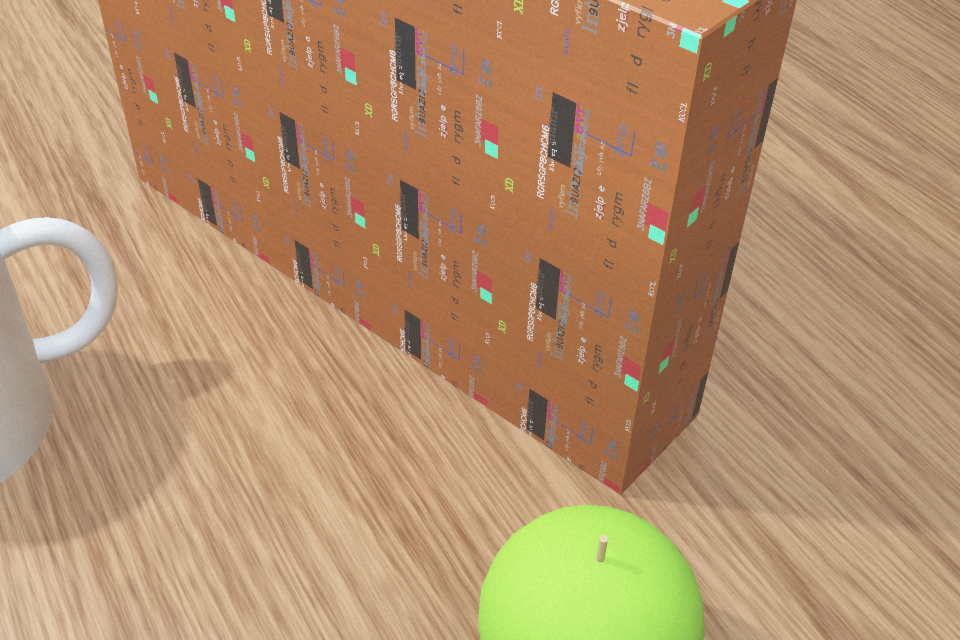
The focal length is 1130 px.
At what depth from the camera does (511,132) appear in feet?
1.182

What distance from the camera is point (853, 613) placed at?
39.3 cm

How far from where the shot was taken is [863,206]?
560mm

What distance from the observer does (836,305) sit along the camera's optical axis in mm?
507

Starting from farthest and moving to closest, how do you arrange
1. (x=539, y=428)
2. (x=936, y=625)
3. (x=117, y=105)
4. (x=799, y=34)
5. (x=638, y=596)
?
(x=799, y=34) → (x=117, y=105) → (x=539, y=428) → (x=936, y=625) → (x=638, y=596)

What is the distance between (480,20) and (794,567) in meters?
0.222

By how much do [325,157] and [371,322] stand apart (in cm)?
7.9

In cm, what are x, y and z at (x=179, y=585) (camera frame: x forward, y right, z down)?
(39.5, -10.5, 9.3)

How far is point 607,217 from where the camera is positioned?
35.1 cm

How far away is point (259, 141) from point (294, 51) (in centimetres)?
6.1

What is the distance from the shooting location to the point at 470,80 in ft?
1.182

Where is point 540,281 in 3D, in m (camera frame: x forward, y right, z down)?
(0.391, 0.021, -0.013)

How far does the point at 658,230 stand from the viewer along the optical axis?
34.0cm

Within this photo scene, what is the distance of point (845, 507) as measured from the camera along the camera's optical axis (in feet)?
1.397

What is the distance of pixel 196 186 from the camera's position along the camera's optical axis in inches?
20.67

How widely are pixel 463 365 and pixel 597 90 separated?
0.516 ft

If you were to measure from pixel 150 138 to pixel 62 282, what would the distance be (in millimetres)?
80

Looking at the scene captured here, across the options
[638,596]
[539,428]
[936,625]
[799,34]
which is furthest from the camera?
[799,34]

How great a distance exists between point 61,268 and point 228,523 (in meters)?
0.171

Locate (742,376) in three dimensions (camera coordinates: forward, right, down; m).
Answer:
(0.474, 0.111, 0.024)

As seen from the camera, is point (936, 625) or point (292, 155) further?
point (292, 155)

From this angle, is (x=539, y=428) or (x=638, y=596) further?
(x=539, y=428)
